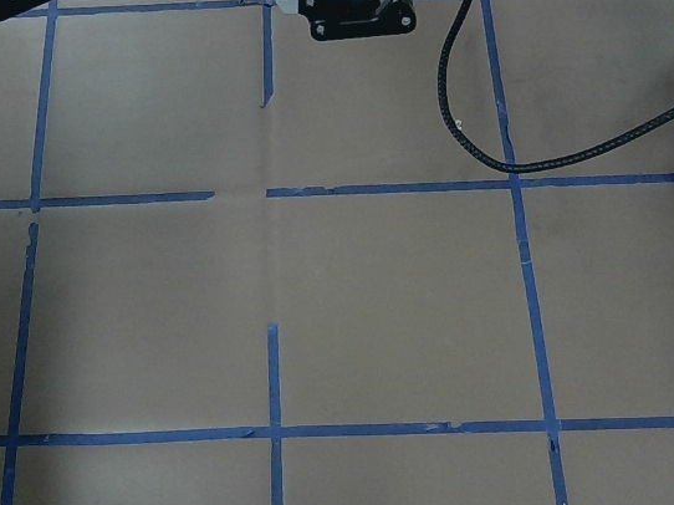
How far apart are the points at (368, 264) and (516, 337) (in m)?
0.15
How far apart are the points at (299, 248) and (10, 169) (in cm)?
31.4
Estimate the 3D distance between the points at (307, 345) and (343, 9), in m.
0.40
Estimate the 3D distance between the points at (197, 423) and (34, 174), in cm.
31.3
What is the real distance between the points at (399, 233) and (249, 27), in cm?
29.2
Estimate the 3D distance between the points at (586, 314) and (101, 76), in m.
0.55
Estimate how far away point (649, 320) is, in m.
0.81
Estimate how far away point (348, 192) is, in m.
0.88
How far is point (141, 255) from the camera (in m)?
0.86
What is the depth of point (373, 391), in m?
0.80
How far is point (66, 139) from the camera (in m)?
0.92
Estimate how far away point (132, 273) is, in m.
0.86
